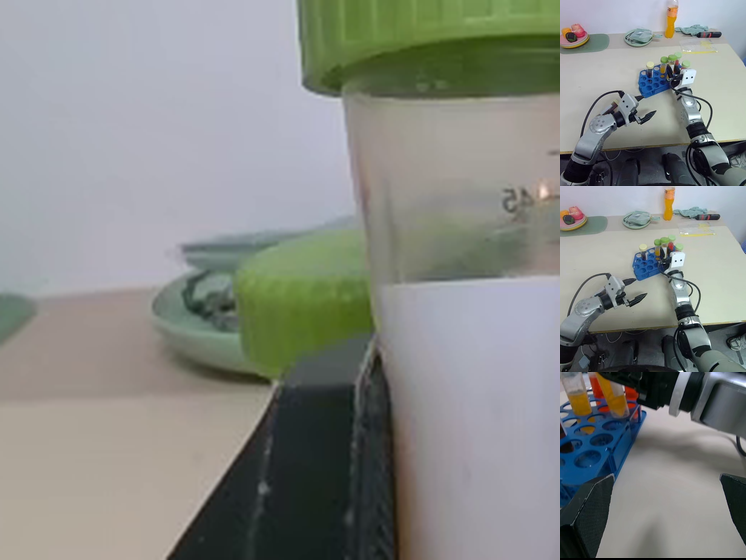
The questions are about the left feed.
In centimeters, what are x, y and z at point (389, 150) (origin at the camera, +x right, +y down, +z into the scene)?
(0.9, -1.0, 9.0)

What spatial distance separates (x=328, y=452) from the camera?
0.266 ft

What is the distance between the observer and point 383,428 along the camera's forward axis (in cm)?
9.1

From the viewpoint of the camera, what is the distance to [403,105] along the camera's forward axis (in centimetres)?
8.8

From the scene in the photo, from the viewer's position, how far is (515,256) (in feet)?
0.282

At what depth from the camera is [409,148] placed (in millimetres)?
89

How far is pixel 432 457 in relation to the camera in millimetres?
88

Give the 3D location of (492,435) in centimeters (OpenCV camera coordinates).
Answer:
(1.6, 1.2, 8.6)

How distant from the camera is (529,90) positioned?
0.278 ft

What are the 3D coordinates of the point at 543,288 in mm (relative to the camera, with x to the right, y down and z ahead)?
(20, 1, 85)

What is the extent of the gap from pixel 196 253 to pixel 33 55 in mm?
207

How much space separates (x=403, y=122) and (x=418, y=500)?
0.099 ft

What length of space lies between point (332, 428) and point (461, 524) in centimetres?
1.3

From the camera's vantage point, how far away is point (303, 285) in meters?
0.126

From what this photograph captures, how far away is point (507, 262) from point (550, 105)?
0.040ft

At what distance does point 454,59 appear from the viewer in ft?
0.280
